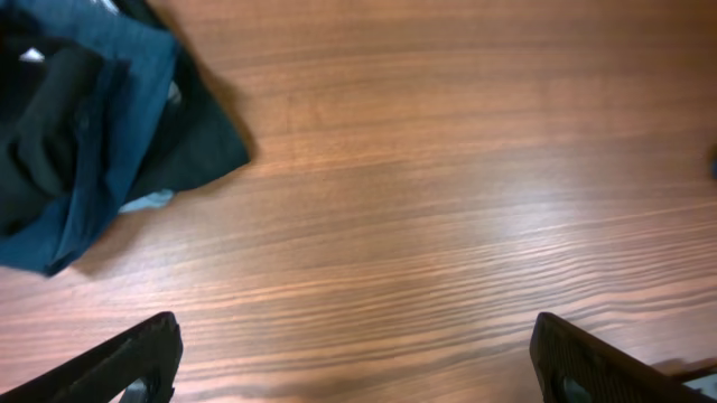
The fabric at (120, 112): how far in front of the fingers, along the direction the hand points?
Approx. 0.267 m
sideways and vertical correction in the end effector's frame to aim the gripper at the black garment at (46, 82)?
0.244 m left, 0.033 m up
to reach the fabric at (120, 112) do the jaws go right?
No
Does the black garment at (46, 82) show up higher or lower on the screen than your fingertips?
Higher
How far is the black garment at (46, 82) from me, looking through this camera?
Approx. 0.280 m
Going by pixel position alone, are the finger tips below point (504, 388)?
No
